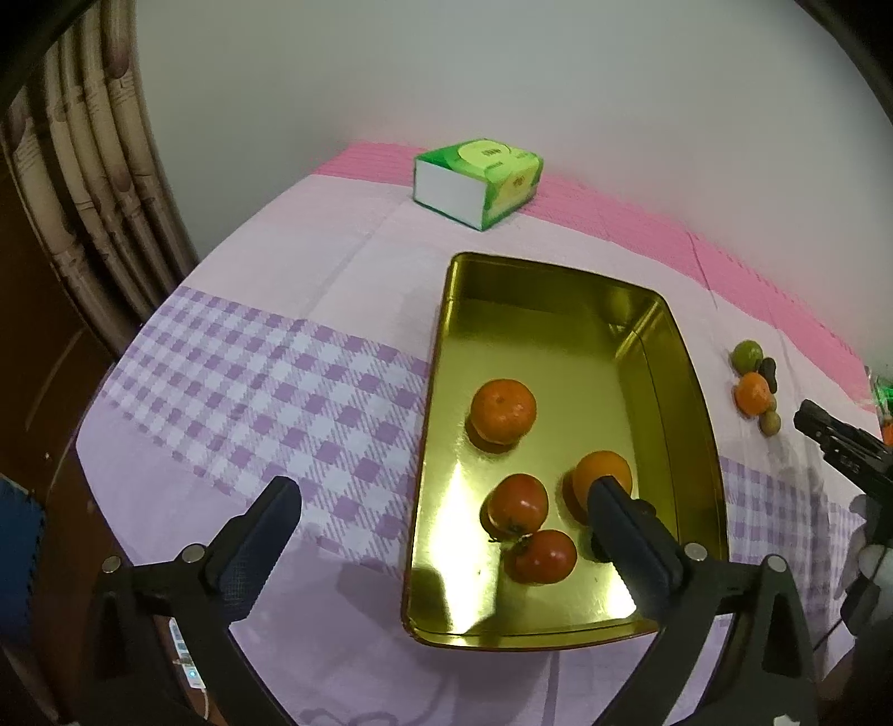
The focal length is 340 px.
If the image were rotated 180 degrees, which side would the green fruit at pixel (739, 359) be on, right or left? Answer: left
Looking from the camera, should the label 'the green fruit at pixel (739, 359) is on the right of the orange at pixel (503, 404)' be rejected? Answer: no
